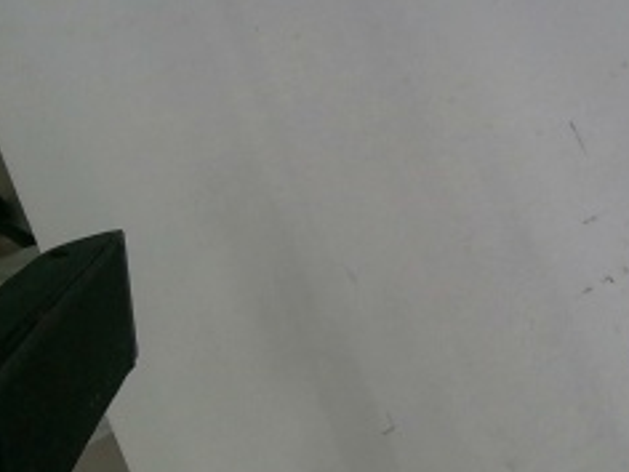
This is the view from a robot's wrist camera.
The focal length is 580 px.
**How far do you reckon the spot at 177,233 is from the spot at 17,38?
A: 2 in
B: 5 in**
B

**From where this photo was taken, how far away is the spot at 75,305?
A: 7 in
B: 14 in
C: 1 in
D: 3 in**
D

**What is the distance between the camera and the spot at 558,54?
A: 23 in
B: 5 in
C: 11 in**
C

